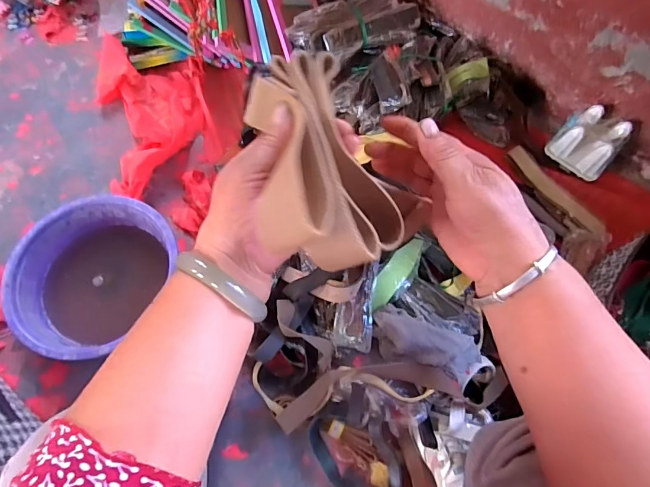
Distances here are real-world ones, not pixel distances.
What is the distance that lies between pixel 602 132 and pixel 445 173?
2.643 ft

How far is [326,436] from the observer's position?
72.3 cm

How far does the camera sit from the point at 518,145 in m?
0.978

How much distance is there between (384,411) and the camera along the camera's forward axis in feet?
2.243

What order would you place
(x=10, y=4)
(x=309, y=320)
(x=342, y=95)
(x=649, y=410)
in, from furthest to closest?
(x=10, y=4) > (x=342, y=95) > (x=309, y=320) > (x=649, y=410)

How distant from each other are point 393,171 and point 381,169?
12 millimetres

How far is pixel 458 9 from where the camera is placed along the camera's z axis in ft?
3.206

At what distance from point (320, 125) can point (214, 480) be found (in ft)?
2.167

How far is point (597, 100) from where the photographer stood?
0.913 metres

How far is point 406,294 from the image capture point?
691mm

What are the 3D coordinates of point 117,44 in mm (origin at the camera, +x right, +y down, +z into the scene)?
(-529, -509, 1018)

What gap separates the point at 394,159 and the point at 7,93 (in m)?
1.107

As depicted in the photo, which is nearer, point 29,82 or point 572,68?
point 572,68

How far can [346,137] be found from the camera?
279mm

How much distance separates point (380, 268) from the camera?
27.53 inches

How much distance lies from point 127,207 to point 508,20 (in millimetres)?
910

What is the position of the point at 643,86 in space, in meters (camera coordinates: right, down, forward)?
(0.635, -0.315, 0.833)

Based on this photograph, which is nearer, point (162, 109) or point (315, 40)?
point (315, 40)

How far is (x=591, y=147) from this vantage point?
91.0 cm

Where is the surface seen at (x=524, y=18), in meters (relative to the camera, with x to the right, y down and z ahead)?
(0.433, -0.491, 0.891)

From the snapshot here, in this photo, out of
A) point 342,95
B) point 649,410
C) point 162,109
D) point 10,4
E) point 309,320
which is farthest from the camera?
point 10,4

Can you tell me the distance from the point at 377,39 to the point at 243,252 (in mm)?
840

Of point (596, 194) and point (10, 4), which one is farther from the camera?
point (10, 4)
